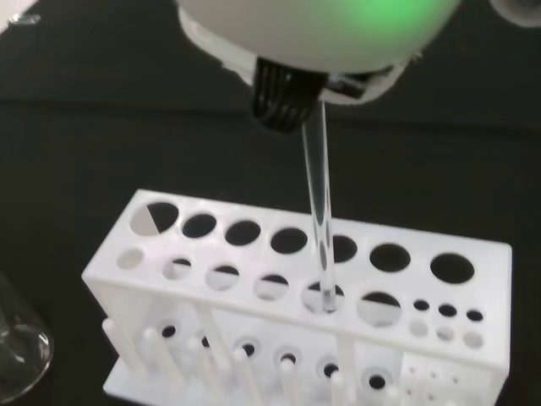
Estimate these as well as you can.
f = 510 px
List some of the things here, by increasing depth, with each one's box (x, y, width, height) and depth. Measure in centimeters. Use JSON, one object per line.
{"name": "white test tube rack", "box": [83, 190, 428, 216], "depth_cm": 27.4}
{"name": "clear glass flask", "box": [0, 273, 53, 131], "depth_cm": 35.2}

